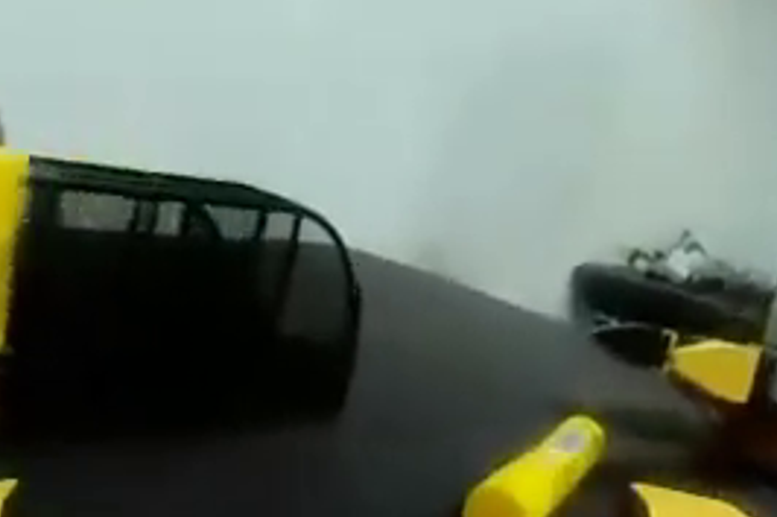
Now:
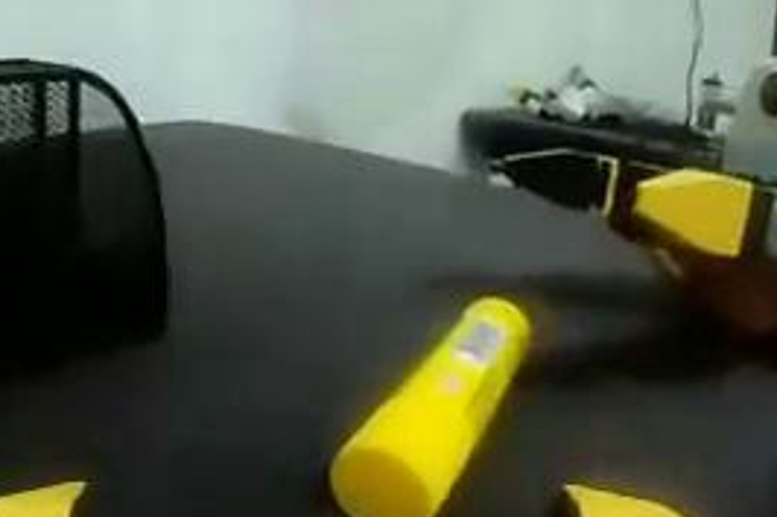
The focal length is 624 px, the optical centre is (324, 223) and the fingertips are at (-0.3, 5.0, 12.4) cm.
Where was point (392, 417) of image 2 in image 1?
[511, 471]
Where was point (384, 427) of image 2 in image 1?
[506, 475]
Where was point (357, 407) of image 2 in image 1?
[485, 467]
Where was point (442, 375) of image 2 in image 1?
[545, 453]
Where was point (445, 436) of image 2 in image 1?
[543, 487]
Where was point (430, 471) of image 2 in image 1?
[530, 506]
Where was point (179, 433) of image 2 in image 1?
[345, 476]
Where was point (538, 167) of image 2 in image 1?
[619, 334]
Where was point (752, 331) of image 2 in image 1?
[776, 469]
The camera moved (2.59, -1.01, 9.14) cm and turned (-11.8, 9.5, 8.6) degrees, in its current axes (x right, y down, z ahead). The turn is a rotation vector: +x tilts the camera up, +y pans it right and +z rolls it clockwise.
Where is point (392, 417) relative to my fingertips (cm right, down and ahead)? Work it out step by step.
Same point in image 1: (511, 471)
Lens distortion: too large to triangulate
Depth by eye ~ 15.5 cm
Right of the camera ~ 1.8 cm
Down from the camera ~ 5.0 cm
Offset = (right, down, depth) - fingertips = (1.8, 5.0, 15.5) - (-0.3, 5.0, 12.4) = (2.1, 0.0, 3.1) cm
Between the fingers? no
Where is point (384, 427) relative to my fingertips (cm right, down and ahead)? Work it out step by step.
Same point in image 1: (506, 475)
Lens distortion: too large to triangulate
Depth by eye ~ 14.9 cm
Right of the camera ~ 1.5 cm
Down from the camera ~ 5.1 cm
Offset = (right, down, depth) - fingertips = (1.5, 5.1, 14.9) - (-0.3, 5.0, 12.4) = (1.8, 0.1, 2.5) cm
Between the fingers? no
